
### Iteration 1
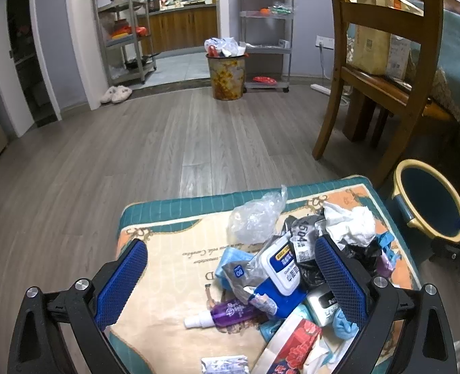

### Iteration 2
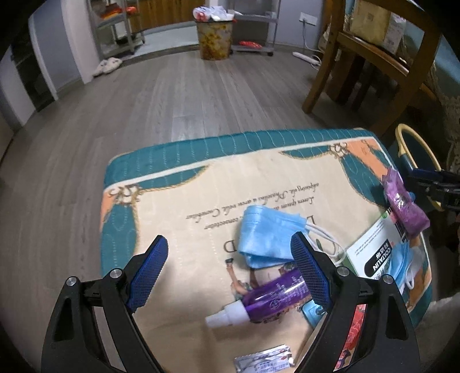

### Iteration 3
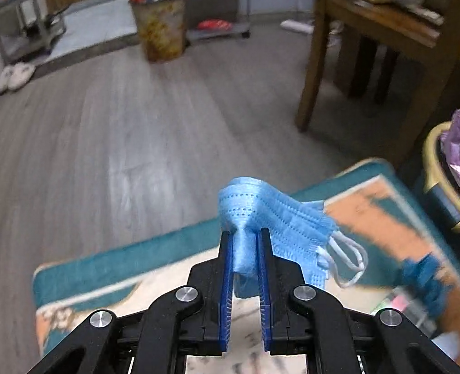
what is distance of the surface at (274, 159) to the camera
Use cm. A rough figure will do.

72

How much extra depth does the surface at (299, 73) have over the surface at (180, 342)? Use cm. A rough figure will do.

94

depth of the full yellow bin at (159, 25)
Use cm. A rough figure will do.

97

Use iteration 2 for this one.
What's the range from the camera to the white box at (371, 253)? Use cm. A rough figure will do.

15

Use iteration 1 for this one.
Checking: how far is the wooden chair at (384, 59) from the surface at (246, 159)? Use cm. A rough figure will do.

63

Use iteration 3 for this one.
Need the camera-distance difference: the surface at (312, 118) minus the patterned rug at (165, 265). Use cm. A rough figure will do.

52

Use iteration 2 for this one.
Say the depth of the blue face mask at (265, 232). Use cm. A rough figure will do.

15

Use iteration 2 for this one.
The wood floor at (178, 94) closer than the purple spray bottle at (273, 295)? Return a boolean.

false

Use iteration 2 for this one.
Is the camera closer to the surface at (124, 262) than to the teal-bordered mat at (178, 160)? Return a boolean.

true

